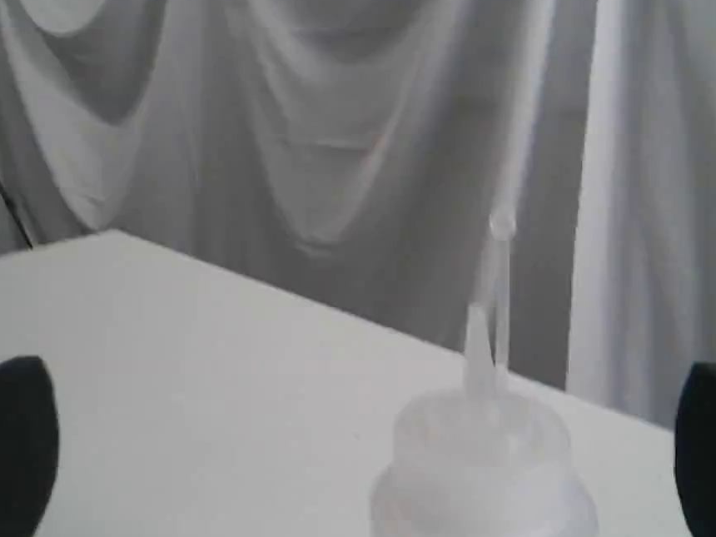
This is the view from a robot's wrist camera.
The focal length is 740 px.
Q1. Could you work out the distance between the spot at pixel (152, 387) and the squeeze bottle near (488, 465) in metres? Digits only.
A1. 0.468

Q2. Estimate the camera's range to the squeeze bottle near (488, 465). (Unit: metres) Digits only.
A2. 0.215

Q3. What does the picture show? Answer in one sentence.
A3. A translucent white bottle with a pointed nozzle stands on a white table in front of draped pale curtains, with dark gripper fingers at the left and right edges.

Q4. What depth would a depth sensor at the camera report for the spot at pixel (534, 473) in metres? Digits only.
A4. 0.213

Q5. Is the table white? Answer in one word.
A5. Yes

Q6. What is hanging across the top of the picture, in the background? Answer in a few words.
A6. Draped grey-white curtains

